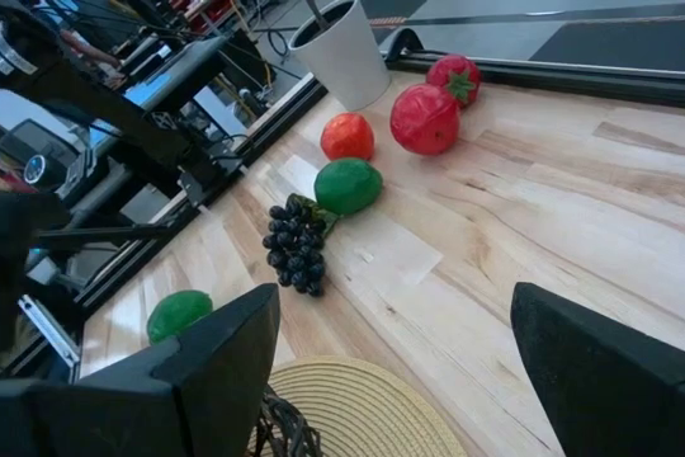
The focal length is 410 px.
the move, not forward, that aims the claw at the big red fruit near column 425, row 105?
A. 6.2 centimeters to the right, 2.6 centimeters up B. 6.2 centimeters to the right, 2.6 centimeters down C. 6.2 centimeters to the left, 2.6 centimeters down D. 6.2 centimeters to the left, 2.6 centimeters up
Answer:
A
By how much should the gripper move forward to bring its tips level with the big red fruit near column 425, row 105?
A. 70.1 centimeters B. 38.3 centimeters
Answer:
B
